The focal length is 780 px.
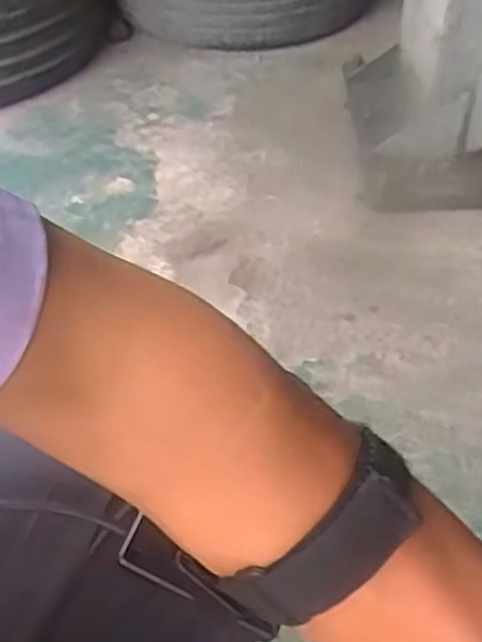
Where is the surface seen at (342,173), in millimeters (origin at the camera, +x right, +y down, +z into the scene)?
(155, -218, 1210)

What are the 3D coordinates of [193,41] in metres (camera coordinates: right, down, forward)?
(-0.088, -0.520, 1.548)

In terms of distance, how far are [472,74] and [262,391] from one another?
1166mm

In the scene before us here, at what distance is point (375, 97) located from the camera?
138.7 cm

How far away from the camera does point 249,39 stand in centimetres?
152.8

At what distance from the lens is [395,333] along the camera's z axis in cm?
101.9

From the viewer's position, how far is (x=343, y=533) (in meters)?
0.234

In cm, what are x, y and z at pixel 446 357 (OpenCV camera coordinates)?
(26.0, 4.8, 97.5)

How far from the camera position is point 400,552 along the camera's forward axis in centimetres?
24.1

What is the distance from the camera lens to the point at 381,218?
116.3 cm

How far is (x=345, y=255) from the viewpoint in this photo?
3.784ft

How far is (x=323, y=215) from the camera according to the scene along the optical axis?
1.187 m

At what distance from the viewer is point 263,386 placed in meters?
0.231
